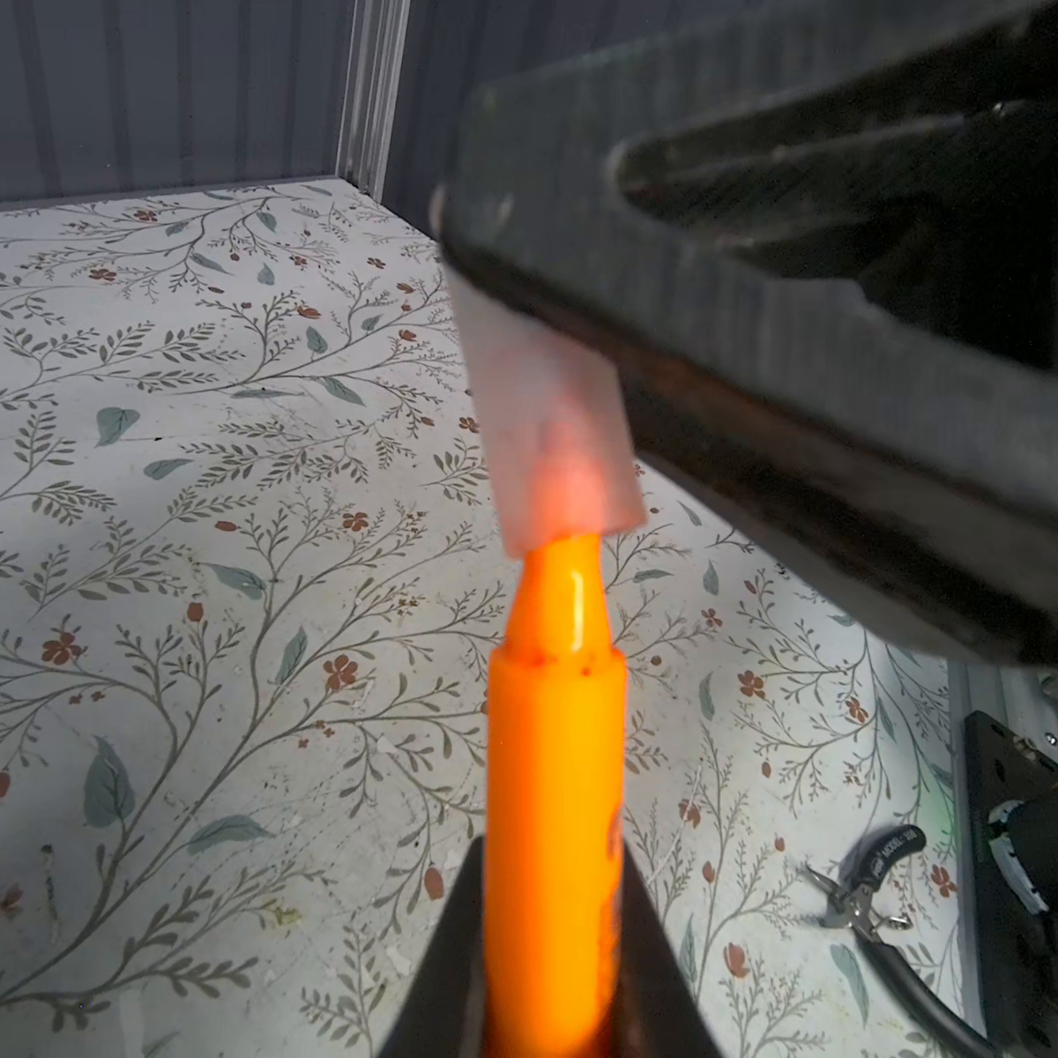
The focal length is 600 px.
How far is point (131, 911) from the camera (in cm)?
19.3
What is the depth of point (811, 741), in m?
0.347
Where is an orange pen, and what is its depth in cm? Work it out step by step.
Pixel: (557, 666)
Edge pixels: (488, 795), (622, 797)
Span in the image = sqrt((622 - 488)**2 + (797 - 795)**2) = 134 px
Physical span ~ 1.4 cm
Depth = focal length * physical span / span in the image = 600 * 1.4 / 134 = 6.3 cm
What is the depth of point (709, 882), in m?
0.269
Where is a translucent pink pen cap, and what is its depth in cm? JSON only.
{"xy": [546, 391], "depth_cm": 6.0}
